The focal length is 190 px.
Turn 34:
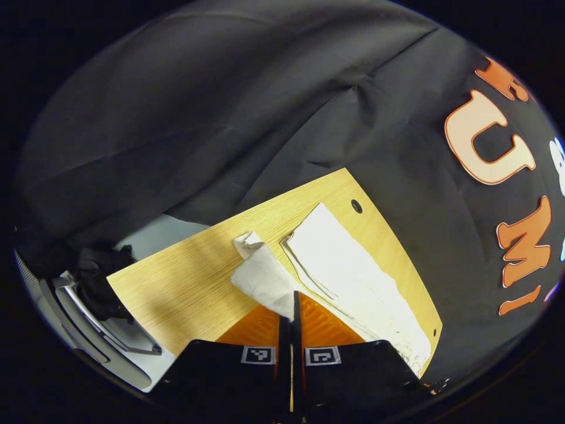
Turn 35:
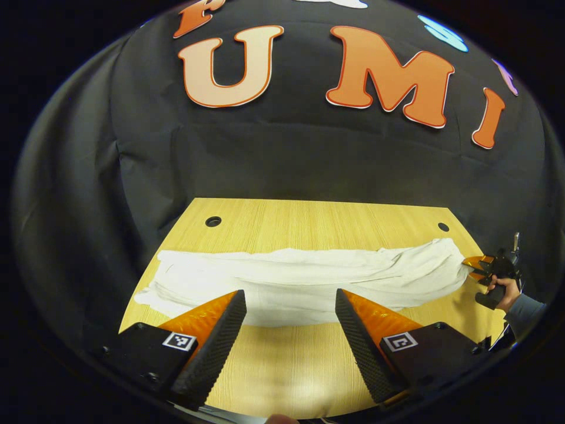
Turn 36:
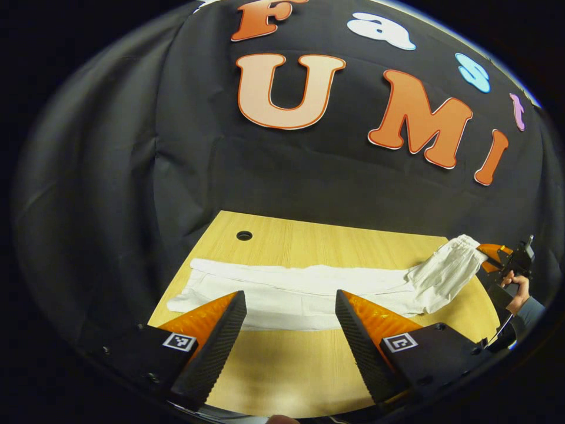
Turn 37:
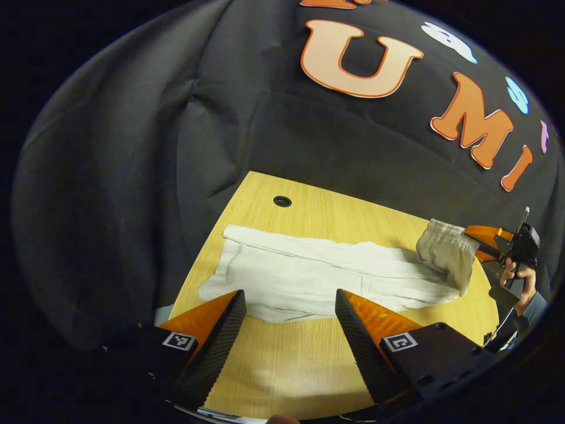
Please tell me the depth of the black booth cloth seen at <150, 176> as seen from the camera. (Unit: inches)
17.2 inches
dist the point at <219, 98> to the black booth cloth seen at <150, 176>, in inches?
12.4 inches
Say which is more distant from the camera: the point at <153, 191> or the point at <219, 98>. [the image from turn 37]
the point at <153, 191>
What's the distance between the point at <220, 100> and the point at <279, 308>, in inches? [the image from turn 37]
22.8 inches
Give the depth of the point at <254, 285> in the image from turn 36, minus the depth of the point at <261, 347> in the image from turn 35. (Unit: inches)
7.0 inches
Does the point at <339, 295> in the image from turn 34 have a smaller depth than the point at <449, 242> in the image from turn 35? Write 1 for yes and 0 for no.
1
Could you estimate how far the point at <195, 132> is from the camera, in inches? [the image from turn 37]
17.8 inches
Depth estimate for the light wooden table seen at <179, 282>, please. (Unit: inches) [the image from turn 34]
8.5 inches
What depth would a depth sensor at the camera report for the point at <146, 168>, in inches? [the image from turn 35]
20.6 inches
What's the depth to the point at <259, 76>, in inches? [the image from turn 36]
16.9 inches
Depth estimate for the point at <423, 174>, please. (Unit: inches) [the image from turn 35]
19.9 inches
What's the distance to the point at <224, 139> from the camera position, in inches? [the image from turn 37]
19.9 inches
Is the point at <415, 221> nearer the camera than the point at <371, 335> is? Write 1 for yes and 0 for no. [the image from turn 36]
0
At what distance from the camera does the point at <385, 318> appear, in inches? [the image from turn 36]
3.3 inches
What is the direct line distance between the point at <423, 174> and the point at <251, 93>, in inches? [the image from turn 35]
24.2 inches
